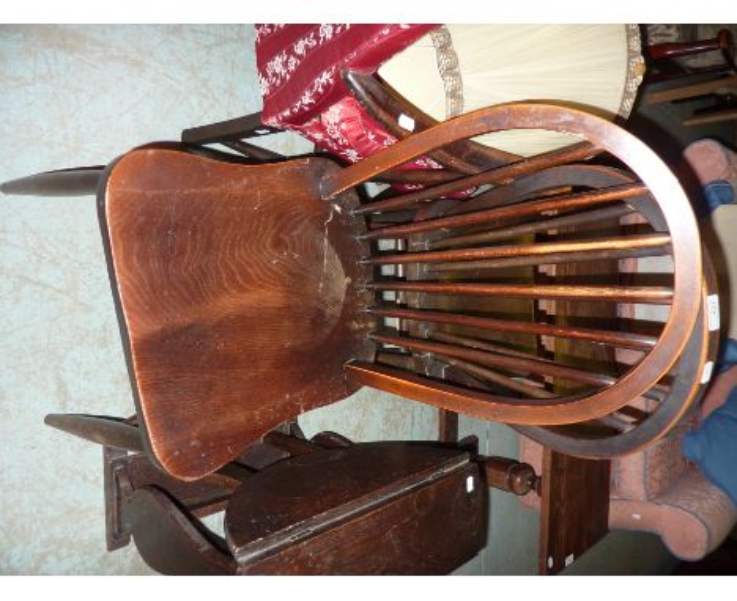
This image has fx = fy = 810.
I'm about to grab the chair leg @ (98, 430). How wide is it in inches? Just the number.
1.4
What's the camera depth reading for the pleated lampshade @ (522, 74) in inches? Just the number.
49.3
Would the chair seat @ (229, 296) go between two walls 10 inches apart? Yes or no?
No
